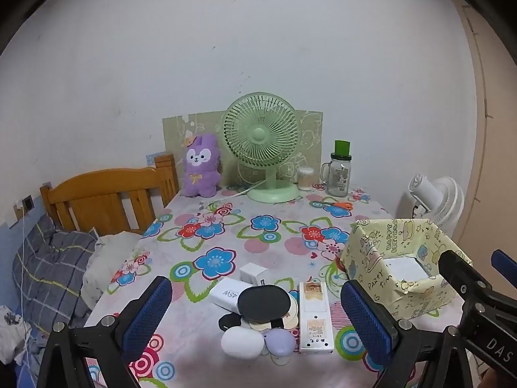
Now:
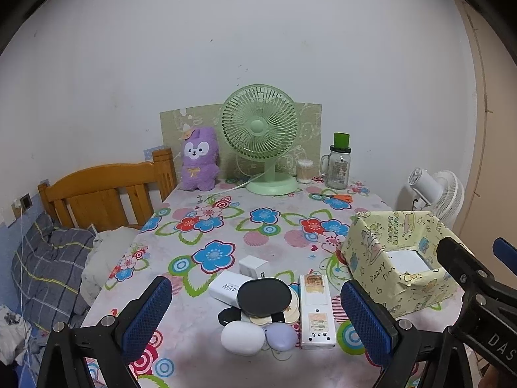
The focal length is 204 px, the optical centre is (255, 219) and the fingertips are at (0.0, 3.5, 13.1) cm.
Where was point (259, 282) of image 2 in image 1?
[259, 288]
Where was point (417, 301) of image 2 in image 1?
[415, 308]
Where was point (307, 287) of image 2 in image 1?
[307, 294]
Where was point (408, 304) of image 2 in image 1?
[405, 311]
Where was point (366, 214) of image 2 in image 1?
[365, 222]
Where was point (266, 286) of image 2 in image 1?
[266, 292]
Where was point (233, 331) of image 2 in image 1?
[233, 336]
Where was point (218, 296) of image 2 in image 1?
[219, 302]
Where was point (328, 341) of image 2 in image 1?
[326, 347]
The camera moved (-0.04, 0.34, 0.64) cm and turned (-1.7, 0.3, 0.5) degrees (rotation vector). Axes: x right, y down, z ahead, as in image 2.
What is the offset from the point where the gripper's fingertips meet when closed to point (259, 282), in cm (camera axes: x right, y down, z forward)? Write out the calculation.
Match in image 1: (259, 288)
Lens distortion: small
Without the rotation = (259, 288) rotated by (1.7, -0.3, -0.5) degrees = (258, 281)
Parallax in x = 258 - 259 = -1 px, too small to triangulate
Depth ≈ 27.3 cm
Right of the camera ≈ 0.7 cm
Down from the camera ≈ 8.6 cm
Offset = (right, down, depth) - fingertips = (0.7, 8.6, 27.3) - (0.0, 3.5, 13.1) = (0.7, 5.1, 14.2) cm
Between the fingers? no
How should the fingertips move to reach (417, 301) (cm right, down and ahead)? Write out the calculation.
Match in image 1: (415, 308)
Lens distortion: too large to triangulate
Depth ≈ 20.5 cm
Right of the camera ≈ 23.3 cm
Down from the camera ≈ 11.8 cm
Offset = (right, down, depth) - fingertips = (23.3, 11.8, 20.5) - (0.0, 3.5, 13.1) = (23.3, 8.3, 7.4) cm
Between the fingers? no
